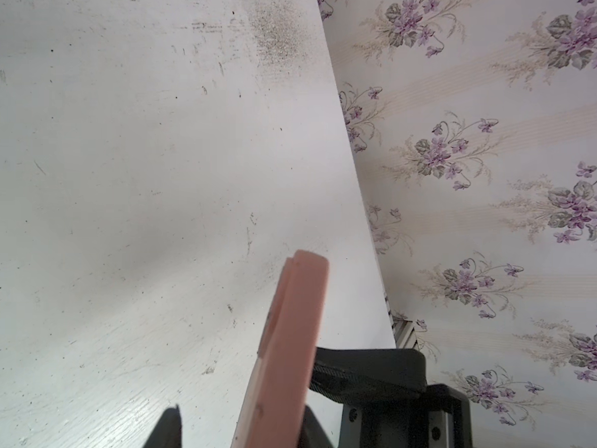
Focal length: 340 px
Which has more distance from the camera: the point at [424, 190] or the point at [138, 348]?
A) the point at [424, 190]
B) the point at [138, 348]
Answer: A)
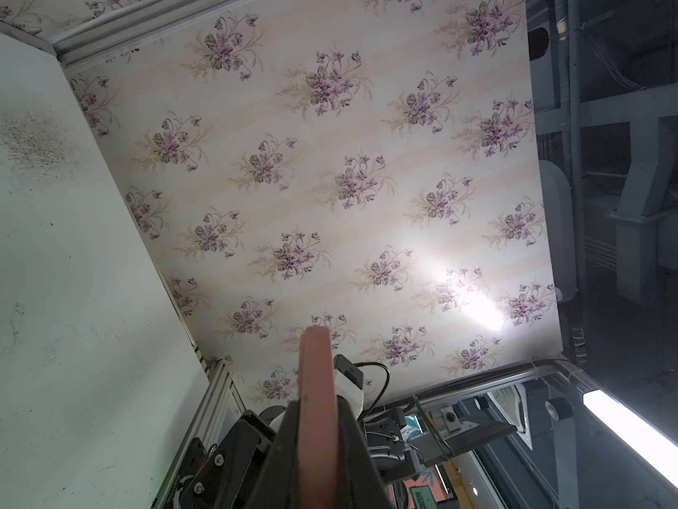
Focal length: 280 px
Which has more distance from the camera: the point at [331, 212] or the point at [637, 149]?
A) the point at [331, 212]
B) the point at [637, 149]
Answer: B)
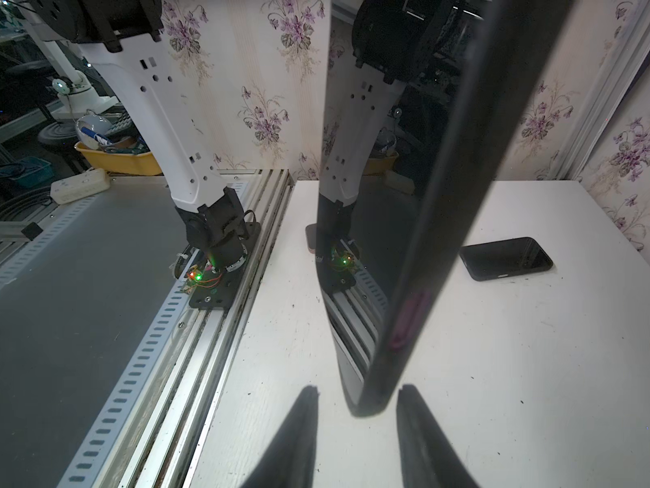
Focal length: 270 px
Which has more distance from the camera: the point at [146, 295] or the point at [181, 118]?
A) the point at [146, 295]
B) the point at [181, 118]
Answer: A)
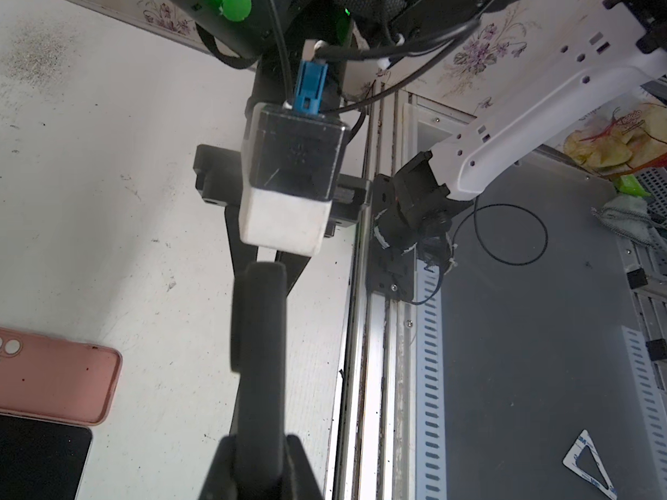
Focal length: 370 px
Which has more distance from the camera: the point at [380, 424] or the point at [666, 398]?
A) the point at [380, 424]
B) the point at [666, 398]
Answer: B)
